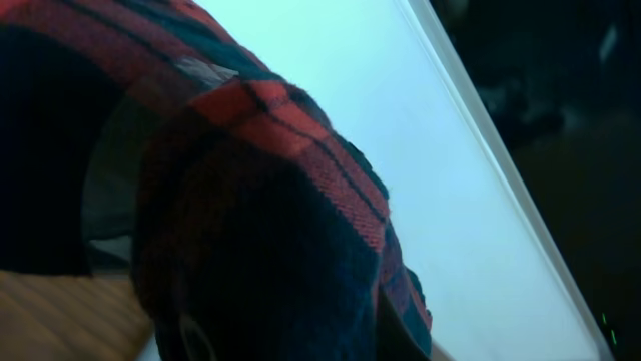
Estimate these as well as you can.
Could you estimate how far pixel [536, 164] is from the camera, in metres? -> Roughly 0.641 metres.
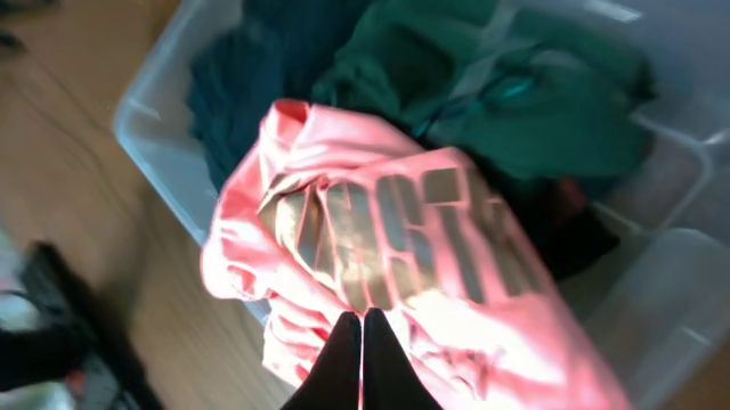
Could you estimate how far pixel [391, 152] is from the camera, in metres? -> Roughly 0.191 metres.
